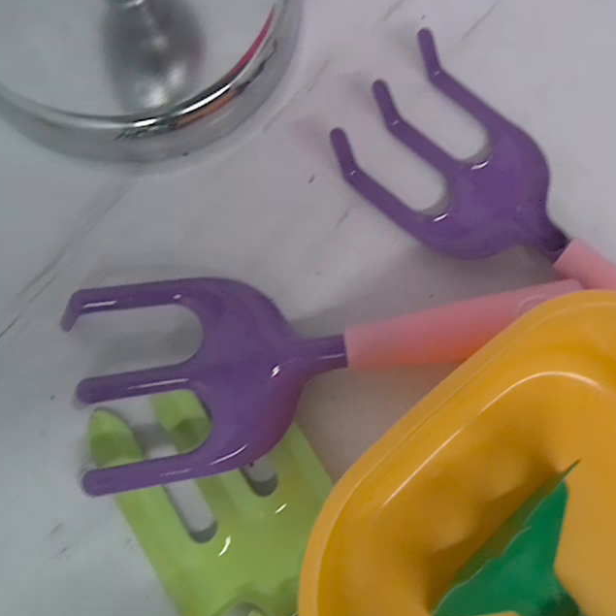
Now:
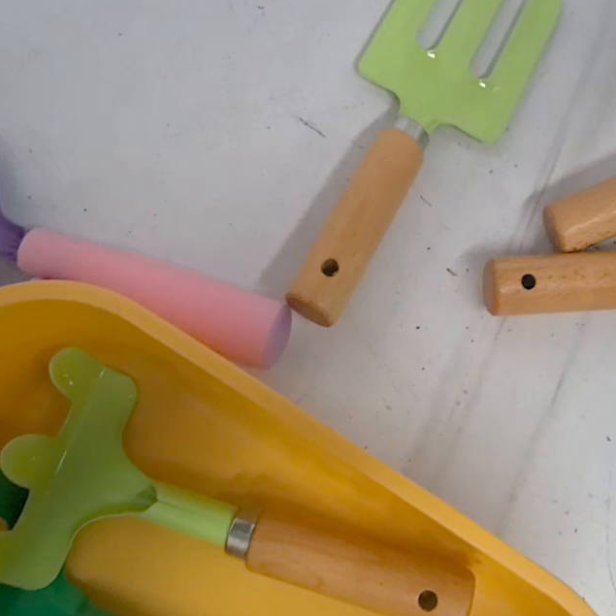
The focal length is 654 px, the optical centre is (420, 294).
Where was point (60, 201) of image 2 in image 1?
[576, 214]
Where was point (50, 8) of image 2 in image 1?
[595, 48]
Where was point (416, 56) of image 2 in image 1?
out of view
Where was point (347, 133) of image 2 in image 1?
out of view
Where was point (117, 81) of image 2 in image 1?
out of view
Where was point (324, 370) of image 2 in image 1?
out of view
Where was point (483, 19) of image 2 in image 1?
out of view
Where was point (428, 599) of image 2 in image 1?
out of view
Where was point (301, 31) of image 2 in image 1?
out of view
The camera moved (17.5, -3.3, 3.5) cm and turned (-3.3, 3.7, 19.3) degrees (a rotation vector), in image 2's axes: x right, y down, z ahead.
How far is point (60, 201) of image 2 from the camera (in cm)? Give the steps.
In image 1: (576, 214)
Lens distortion: small
Without the rotation = (576, 214) rotated by (3.3, -3.7, -19.3) degrees = (493, 137)
Shift in x = 493 - 60 = 433 px
Pixels from centre = 493 - 420 = 73 px
Depth = (focal length · move right - pixels from centre · move ahead) / shift = (654 · 17.5 - 73 · 3.5) / 433 = (11445 - 255.5) / 433 = 11189.5 / 433 = 25.8 cm
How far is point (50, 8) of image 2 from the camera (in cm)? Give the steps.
In image 1: (595, 48)
Lens distortion: small, but non-square pixels can throw off triangulation
Depth ≈ 27.3 cm
